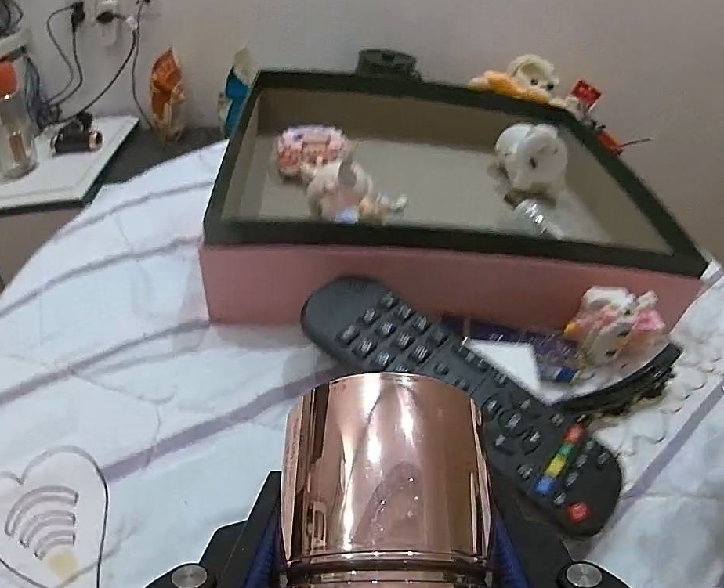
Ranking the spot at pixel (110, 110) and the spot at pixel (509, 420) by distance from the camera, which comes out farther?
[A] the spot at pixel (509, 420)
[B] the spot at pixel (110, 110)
B
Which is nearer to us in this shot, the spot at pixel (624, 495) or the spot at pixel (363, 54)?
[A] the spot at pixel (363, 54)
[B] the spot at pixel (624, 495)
B
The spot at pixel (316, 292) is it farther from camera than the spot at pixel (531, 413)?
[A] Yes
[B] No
A
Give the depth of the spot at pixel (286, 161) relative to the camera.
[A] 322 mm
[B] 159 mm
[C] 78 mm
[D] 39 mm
A
